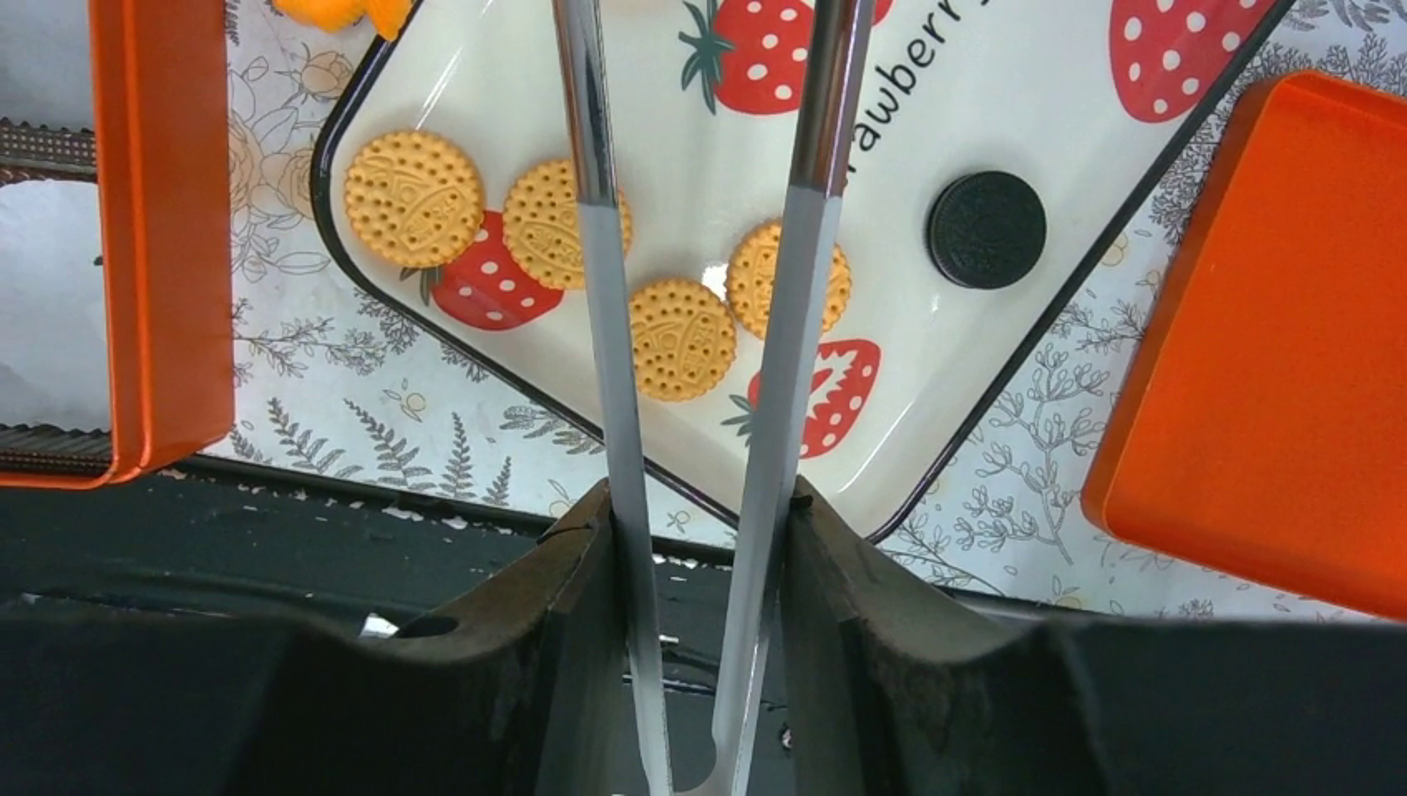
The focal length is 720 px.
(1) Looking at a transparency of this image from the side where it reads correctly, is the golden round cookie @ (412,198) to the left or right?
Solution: left
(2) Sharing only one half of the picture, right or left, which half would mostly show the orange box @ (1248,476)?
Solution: right
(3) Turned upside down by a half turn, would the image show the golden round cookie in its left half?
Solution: no
